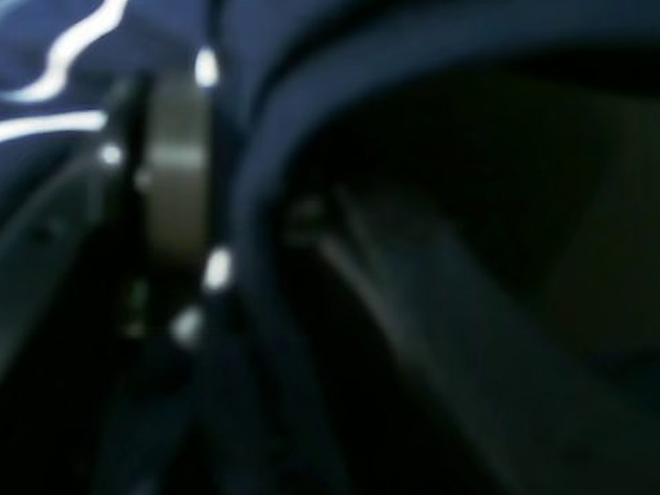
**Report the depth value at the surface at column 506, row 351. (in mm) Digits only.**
69

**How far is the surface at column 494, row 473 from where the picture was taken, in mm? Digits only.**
58

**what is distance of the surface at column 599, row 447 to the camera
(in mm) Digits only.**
61

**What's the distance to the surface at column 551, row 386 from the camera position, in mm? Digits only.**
66

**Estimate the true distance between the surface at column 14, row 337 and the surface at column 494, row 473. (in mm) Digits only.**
41

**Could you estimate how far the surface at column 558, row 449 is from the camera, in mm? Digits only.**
60

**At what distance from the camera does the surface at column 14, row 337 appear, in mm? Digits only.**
65

